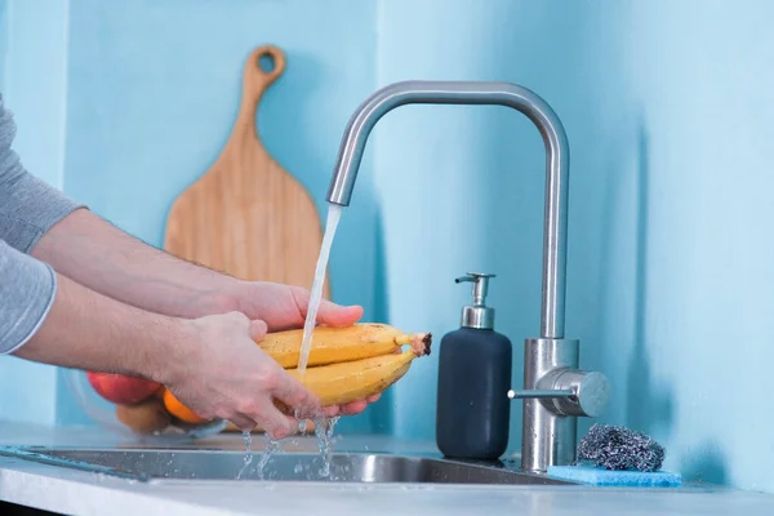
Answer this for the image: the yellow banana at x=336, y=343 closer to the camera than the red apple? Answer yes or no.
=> yes
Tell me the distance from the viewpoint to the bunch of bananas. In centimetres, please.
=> 183 cm
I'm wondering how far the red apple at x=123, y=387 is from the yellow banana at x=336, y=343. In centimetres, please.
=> 45 cm
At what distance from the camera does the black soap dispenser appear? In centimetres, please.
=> 197 cm
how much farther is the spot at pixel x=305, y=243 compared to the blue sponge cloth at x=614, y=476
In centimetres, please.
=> 74 cm
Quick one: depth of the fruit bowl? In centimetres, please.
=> 220 cm
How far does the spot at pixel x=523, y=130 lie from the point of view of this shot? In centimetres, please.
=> 214 cm
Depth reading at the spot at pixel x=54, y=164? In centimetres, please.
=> 240 cm
